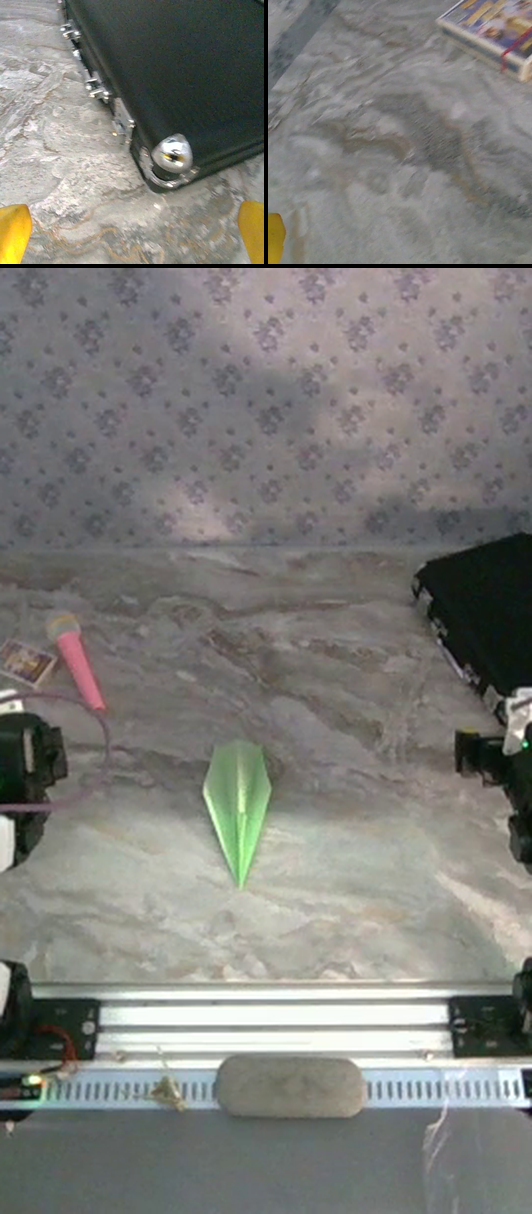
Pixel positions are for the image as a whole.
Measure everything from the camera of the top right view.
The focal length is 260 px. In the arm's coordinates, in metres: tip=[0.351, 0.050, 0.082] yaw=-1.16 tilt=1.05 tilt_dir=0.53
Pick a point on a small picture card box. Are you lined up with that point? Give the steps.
Small picture card box: at (507, 27)
Going straight down, the gripper lands at: (437, 255)
Offset right in the image ≈ 0.065 m
Offset up in the image ≈ 0.151 m
Image right, in the arm's axes = (cos(yaw), sin(yaw)) = (cos(-1.16), sin(-1.16)) = (0.399, -0.917)
Image up, in the arm's axes = (-sin(yaw), cos(yaw)) = (0.917, 0.399)
Move = offset right × image right + offset up × image up = 0.065 × (0.399, -0.917) + 0.151 × (0.917, 0.399) = (0.164, 0.001) m
Goal = tip + move = (0.351, 0.050) + (0.164, 0.001) = (0.515, 0.051) m
Length of the move = √(0.164² + 0.001²) = 0.164 m
Lined up (within 0.02 m)? 0.164 ≥ 0.02, so no
